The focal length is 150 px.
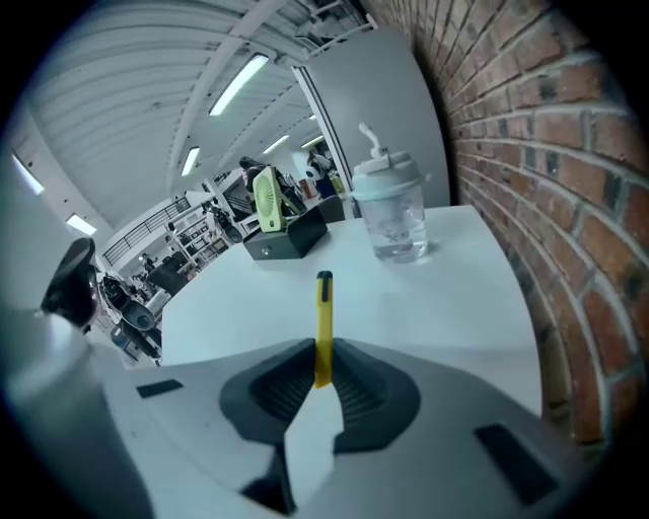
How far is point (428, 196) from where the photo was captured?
26.20 inches

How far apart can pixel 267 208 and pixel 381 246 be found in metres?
0.317

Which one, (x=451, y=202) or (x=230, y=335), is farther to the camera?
(x=451, y=202)

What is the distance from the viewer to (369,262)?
0.836ft

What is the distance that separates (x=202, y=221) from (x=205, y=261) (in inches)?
50.93

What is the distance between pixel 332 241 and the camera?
37.6 cm

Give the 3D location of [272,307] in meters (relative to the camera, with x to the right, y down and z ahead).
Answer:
(-0.093, 0.079, 0.254)

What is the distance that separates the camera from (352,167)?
73.6 cm

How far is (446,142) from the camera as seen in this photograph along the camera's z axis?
55.8 centimetres

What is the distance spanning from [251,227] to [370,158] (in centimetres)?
228.3

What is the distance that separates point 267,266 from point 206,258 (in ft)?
14.602

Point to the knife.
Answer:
[322, 314]

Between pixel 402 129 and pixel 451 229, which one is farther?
pixel 402 129

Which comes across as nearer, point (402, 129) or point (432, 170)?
point (402, 129)

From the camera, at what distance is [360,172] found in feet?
0.556

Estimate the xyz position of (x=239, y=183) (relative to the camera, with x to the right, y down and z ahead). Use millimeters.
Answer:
(-3075, -2802, 4731)

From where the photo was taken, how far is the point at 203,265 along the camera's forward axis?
3553 millimetres

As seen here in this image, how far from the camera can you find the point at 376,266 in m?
0.240
